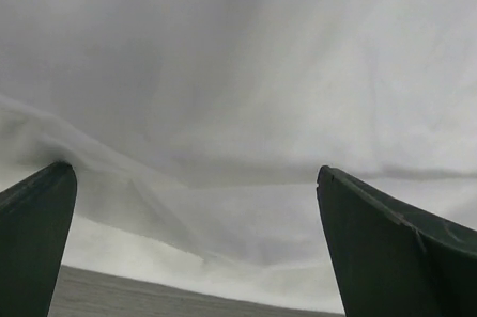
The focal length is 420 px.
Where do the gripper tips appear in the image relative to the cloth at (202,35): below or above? below
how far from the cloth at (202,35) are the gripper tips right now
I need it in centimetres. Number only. 6.2
